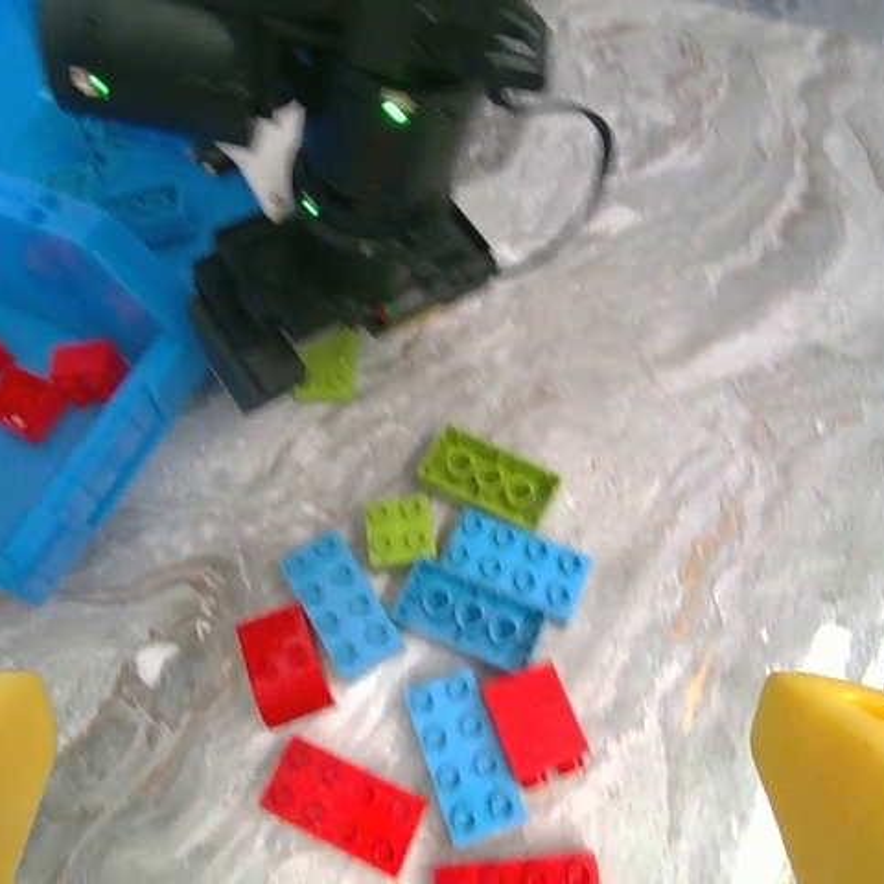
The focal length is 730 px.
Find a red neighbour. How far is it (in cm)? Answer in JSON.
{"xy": [321, 792], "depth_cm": 29.7}
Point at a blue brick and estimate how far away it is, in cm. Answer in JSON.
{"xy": [481, 802], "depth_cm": 28.9}
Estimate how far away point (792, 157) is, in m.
0.455
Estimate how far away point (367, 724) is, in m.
0.325
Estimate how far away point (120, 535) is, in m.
0.377
